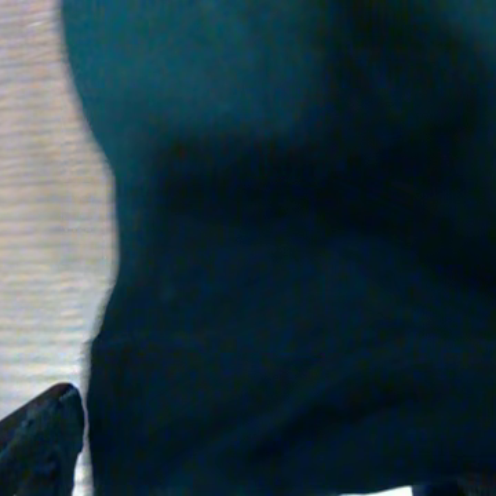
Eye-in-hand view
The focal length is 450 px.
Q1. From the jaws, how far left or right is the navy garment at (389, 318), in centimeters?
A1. Right 4.4 cm

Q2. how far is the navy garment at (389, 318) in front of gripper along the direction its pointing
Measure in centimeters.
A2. 3.6 cm

